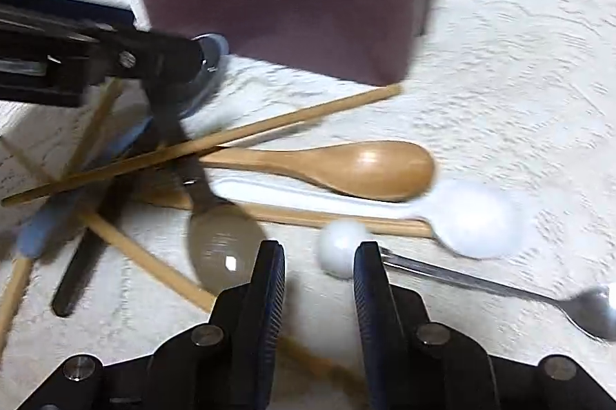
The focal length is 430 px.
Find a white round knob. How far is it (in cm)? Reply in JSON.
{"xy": [341, 239], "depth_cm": 15.0}
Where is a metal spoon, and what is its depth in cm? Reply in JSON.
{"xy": [604, 310], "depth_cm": 12.8}
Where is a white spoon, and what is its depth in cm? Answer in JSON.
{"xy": [472, 216], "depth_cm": 15.7}
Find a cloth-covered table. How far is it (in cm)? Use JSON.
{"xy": [561, 103], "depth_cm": 21.0}
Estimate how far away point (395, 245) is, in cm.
16.2
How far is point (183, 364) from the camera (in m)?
0.067
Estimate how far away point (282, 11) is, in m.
0.216
